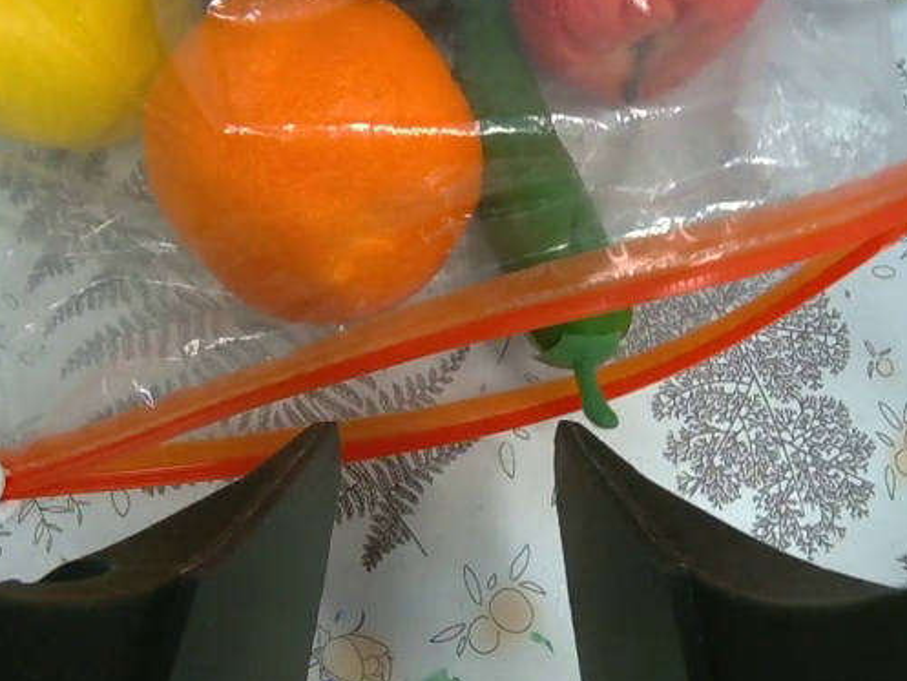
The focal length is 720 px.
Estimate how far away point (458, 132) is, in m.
0.151
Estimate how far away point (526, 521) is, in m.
0.199
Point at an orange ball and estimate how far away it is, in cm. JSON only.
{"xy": [314, 152], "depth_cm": 14.1}
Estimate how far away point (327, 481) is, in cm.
13.3
